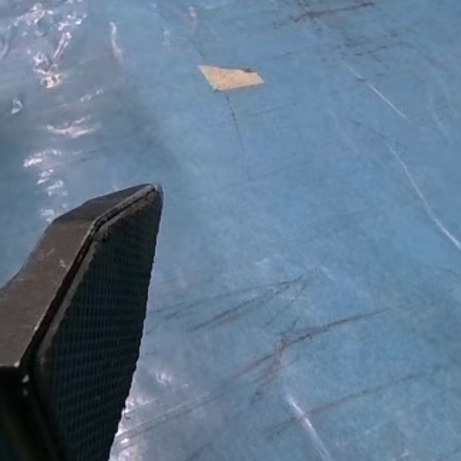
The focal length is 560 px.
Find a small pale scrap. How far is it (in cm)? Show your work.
Pixel: (221, 78)
Endpoints: (205, 78), (261, 78)
Span in the image = 261 - 205 = 56 px
Physical span ~ 2.6 cm
Distance from the camera = focal length * physical span / span in the image = 560 * 2.6 / 56 = 26.0 cm
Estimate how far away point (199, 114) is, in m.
0.242
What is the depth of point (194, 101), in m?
0.249
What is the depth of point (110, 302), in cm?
7.7
